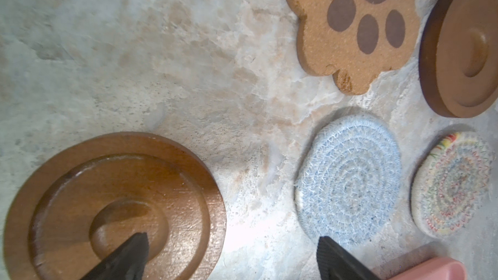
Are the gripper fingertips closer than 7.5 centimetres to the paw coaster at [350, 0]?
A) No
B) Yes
A
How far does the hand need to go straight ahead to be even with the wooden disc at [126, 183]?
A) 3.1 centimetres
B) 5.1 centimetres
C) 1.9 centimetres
C
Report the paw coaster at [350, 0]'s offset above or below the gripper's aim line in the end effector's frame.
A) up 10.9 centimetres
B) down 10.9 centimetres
A
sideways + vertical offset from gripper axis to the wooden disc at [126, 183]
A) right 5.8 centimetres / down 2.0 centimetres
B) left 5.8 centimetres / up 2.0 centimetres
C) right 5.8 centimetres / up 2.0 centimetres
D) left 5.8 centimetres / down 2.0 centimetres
B
